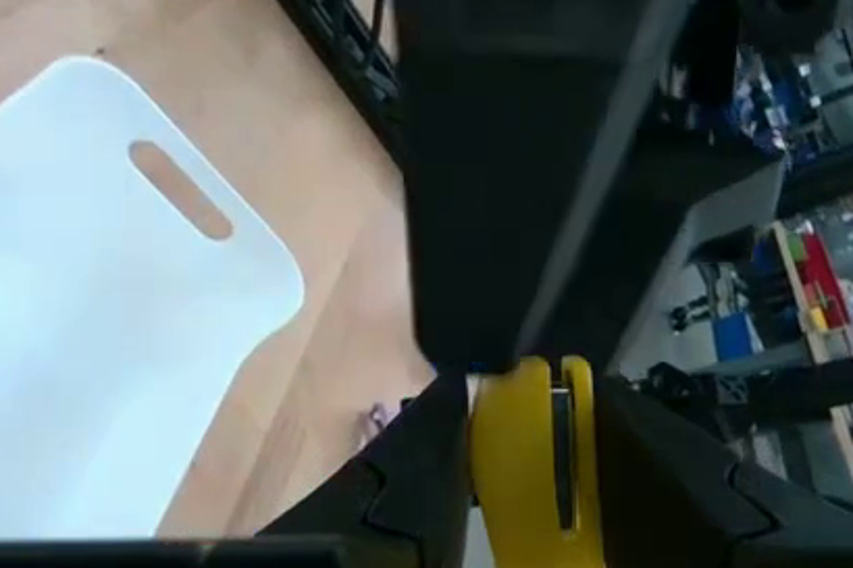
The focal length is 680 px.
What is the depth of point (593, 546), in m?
0.095
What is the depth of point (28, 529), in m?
0.258
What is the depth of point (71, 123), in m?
0.270
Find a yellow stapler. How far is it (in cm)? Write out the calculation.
Location: (521, 489)
Opposite edges: (481, 505), (598, 497)
Span in pixels = √((598 − 481)² + (505 − 497)²) = 117 px
True span ≈ 1.6 cm
Distance from the camera = focal length × true span ÷ span in pixels = 680 × 1.6 ÷ 117 = 9.3 cm
